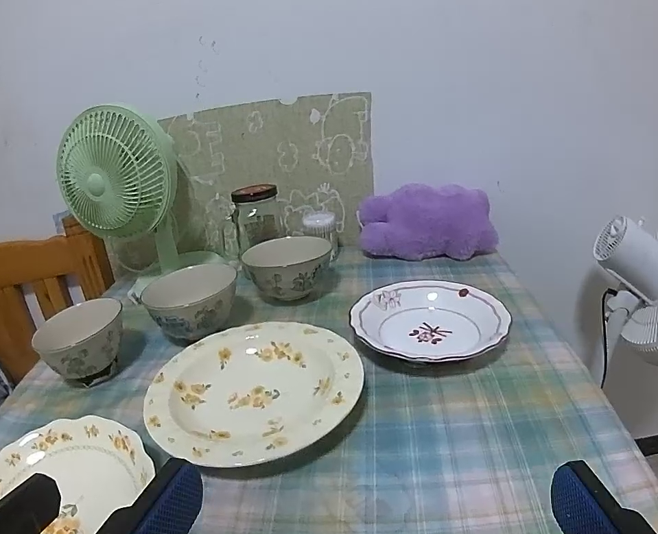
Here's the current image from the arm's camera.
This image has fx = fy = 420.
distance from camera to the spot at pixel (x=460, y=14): 0.612 m
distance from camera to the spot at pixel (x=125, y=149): 0.512 m
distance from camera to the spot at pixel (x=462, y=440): 0.311 m
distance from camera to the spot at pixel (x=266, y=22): 0.643 m
